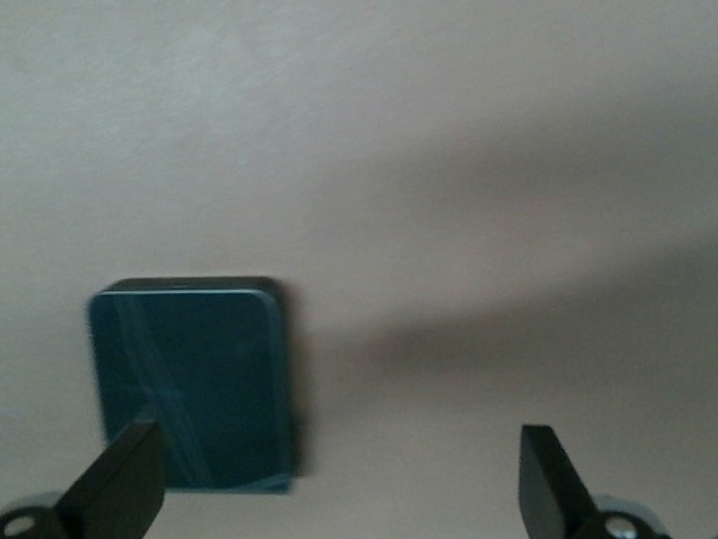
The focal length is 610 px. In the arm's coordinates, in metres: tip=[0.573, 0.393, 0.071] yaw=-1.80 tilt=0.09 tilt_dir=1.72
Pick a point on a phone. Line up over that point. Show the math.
Phone: at (194, 383)
Spot straight below the gripper: (373, 343)
Offset right in the image: about -0.066 m
Offset up in the image: about -0.011 m
Image right, in the arm's axes = (cos(yaw), sin(yaw)) = (cos(-1.80), sin(-1.80)) = (-0.227, -0.974)
Image up, in the arm's axes = (-sin(yaw), cos(yaw)) = (0.974, -0.227)
Move = offset right * image right + offset up * image up = -0.066 * (-0.227, -0.974) + (-0.011) * (0.974, -0.227) = (0.004, 0.067) m
Target = tip + move = (0.573, 0.393) + (0.004, 0.067) = (0.577, 0.460) m
Distance to move = sqrt(0.004^2 + 0.067^2) = 0.067 m
Lined up before the move (within 0.02 m)? 0.067 >= 0.02, so no
